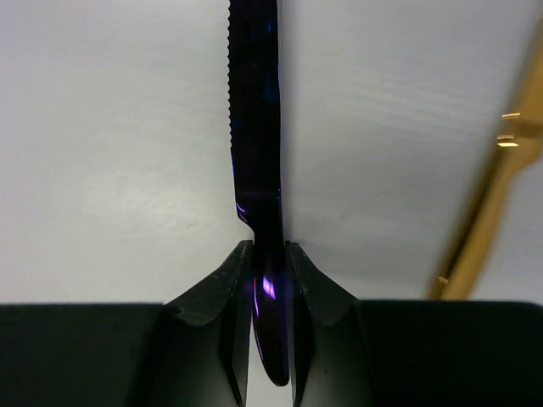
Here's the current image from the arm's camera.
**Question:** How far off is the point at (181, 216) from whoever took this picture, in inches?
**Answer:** 6 inches

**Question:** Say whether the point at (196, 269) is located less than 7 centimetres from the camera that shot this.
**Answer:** No

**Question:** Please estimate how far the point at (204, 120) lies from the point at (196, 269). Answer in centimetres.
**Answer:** 7 centimetres

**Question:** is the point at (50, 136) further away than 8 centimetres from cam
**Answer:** Yes

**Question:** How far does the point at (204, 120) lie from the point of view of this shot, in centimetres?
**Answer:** 14 centimetres

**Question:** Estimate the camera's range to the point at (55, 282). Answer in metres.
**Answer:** 0.18 metres

